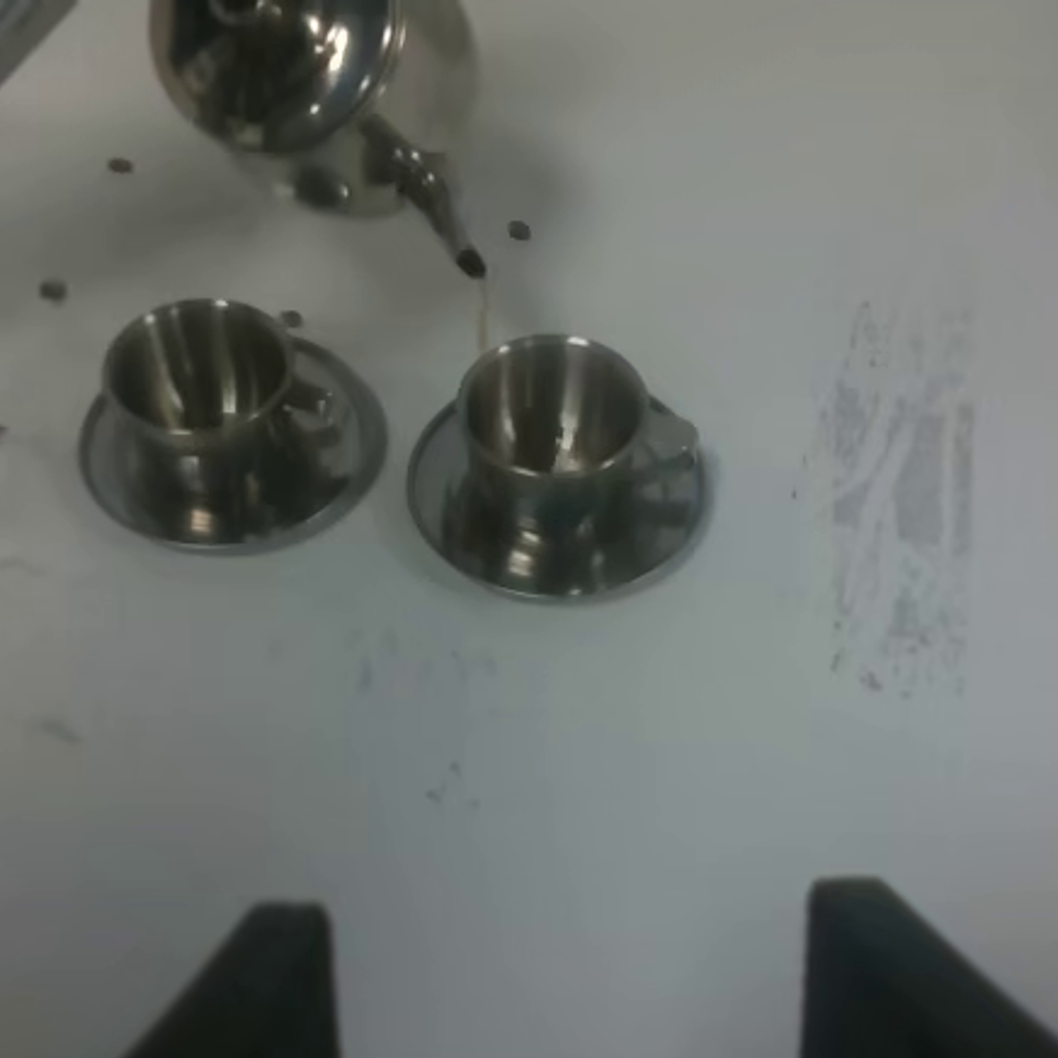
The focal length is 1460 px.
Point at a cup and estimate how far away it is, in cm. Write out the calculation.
Location: (556, 413)
Endpoints: (509, 345), (619, 507)
Apparent size = sqrt((619 - 509)**2 + (507 - 345)**2) = 196 px
Physical size ~ 6.1 cm
Depth = focal length * physical size / apparent size = 1460 * 6.1 / 196 = 45.4 cm
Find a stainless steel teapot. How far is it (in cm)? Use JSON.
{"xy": [345, 95], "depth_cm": 38.2}
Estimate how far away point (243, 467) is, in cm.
44.2
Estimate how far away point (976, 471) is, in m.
0.474
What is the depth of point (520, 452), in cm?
45.5
